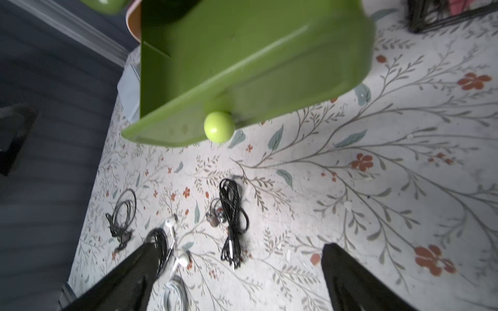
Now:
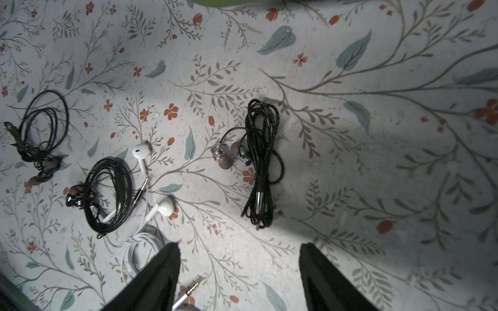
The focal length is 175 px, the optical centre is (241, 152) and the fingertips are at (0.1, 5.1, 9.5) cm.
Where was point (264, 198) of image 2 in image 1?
[234, 245]
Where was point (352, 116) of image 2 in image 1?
[281, 179]
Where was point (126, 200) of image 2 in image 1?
[163, 257]
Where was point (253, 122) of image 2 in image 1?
[225, 193]
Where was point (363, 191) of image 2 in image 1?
[297, 232]
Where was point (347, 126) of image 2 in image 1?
[280, 186]
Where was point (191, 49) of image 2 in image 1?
[195, 152]
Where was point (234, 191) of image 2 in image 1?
[222, 243]
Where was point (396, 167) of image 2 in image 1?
[313, 211]
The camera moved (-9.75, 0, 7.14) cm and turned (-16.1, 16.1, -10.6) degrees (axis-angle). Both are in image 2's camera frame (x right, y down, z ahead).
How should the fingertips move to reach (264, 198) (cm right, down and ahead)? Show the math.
In image 1: (234, 245)
Lens distortion: small
With the camera's turn undone = (234, 245) rotated by (16.1, -16.1, 10.6) degrees = (174, 185)
Disparity in x = 174 − 264 = -90 px
Pixels from centre = 174 − 241 = -67 px
Depth = (focal length × move right − pixels from centre × move ahead) / disparity = (175 × (-9.75) − (-67) × 7.14) / (-90) = (-1706.25 − (-478.38)) / (-90) = -1227.87 / (-90) = 13.6 cm
Right of the camera ≈ 1.8 cm
Down from the camera ≈ 3.4 cm
Offset = (right, down, depth) − fingertips = (1.8, 3.4, 13.6) − (0.1, 5.1, 9.5) = (1.7, -1.7, 4.1) cm
Between the fingers? no
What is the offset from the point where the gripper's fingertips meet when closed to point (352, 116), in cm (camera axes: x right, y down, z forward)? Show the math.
In image 1: (281, 179)
Lens distortion: small
With the camera's turn undone = (281, 179) rotated by (16.1, -16.1, 10.6) degrees = (230, 132)
Disparity in x = 230 − 352 = -122 px
Pixels from centre = 230 − 241 = -11 px
Depth = (focal length × move right − pixels from centre × move ahead) / disparity = (175 × (-9.75) − (-11) × 7.14) / (-122) = (-1706.25 − (-78.54)) / (-122) = -1627.71 / (-122) = 13.3 cm
Right of the camera ≈ 8.4 cm
Down from the camera ≈ -2.6 cm
Offset = (right, down, depth) − fingertips = (8.4, -2.6, 13.3) − (0.1, 5.1, 9.5) = (8.3, -7.7, 3.8) cm
Between the fingers? no
